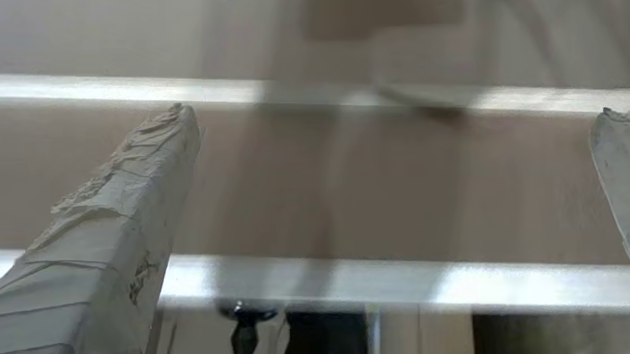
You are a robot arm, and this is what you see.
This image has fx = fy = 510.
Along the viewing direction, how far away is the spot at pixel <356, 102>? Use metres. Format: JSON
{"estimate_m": 0.222}
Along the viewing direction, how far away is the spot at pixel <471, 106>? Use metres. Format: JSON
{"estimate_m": 0.219}
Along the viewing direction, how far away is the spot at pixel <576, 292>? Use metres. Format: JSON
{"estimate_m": 0.195}
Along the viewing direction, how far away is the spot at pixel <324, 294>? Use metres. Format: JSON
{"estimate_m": 0.202}
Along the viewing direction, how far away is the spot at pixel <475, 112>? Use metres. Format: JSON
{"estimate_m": 0.219}
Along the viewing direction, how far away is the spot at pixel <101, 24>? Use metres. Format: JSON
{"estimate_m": 0.239}
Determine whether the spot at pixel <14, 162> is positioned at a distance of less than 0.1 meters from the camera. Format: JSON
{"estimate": false}
